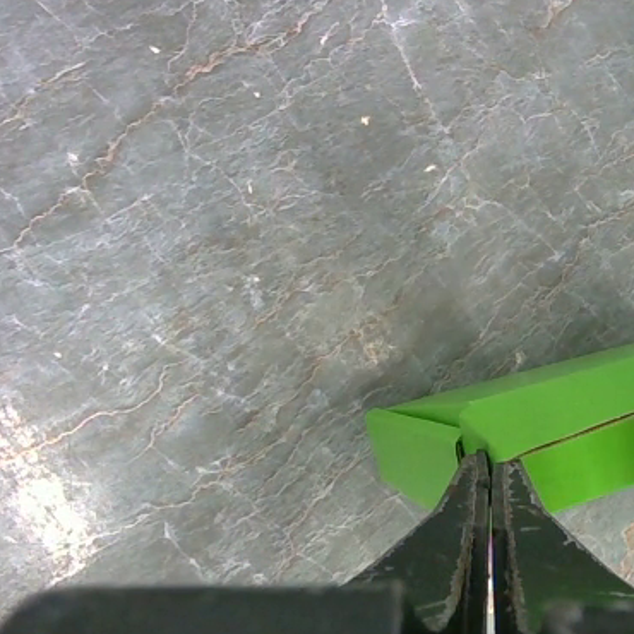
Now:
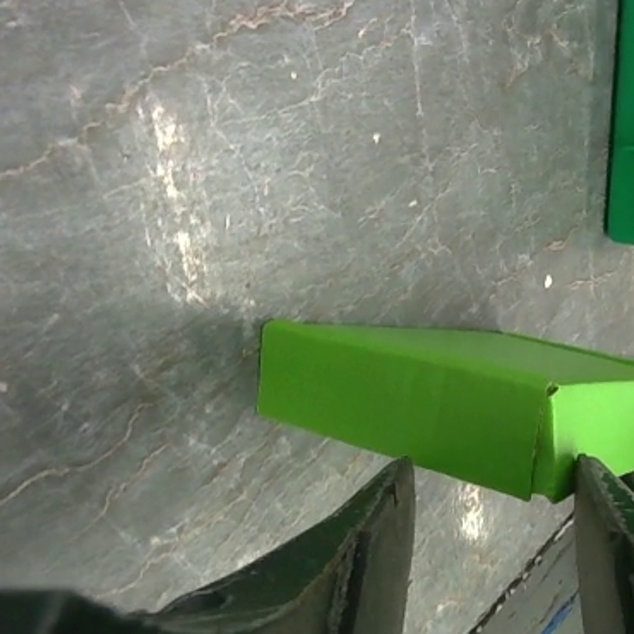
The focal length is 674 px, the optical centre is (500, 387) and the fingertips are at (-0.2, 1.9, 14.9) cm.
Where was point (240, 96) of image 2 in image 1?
[208, 124]
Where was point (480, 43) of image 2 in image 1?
[487, 0]
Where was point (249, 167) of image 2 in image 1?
[228, 174]
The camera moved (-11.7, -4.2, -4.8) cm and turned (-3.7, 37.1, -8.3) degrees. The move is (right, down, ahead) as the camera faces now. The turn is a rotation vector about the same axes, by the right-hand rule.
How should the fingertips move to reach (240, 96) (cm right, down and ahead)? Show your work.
In image 1: (208, 124)
Lens distortion: small
Without the rotation = (208, 124) rotated by (3.7, -37.1, 8.3) degrees = (-619, -302)
Parallax in x = -619 - 240 = -859 px
Pixels from centre = -619 - 500 = -1119 px
Depth = (focal length * move right - pixels from centre * move ahead) / parallax = (674 * (-11.7) - (-1119) * (-4.8)) / (-859) = (-7885.8 - 5371.2) / (-859) = -13257 / (-859) = 15.4 cm
Right of the camera = (x - centre x) * depth / focal length = (240 - 500) * 15.4 / 674 = -5.9 cm
Down from the camera = (y - centre y) * depth / focal length = (96 - 387) * 15.4 / 674 = -6.6 cm
Offset = (right, down, depth) - fingertips = (-5.9, -6.6, 15.4) - (-0.2, 1.9, 14.9) = (-5.7, -8.5, 0.5) cm
Is that point where the fingertips would close? no
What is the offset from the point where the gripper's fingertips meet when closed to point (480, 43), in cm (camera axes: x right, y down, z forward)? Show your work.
In image 1: (487, 0)
Lens distortion: small
Without the rotation = (487, 0) rotated by (3.7, -37.1, 8.3) degrees = (46, -199)
Parallax in x = 46 - 480 = -434 px
Pixels from centre = 46 - 500 = -454 px
Depth = (focal length * move right - pixels from centre * move ahead) / parallax = (674 * (-11.7) - (-454) * (-4.8)) / (-434) = (-7885.8 - 2179.2) / (-434) = -10065 / (-434) = 23.2 cm
Right of the camera = (x - centre x) * depth / focal length = (480 - 500) * 23.2 / 674 = -0.7 cm
Down from the camera = (y - centre y) * depth / focal length = (43 - 387) * 23.2 / 674 = -11.8 cm
Offset = (right, down, depth) - fingertips = (-0.7, -11.8, 23.2) - (-0.2, 1.9, 14.9) = (-0.5, -13.7, 8.3) cm
Is that point where the fingertips would close? no
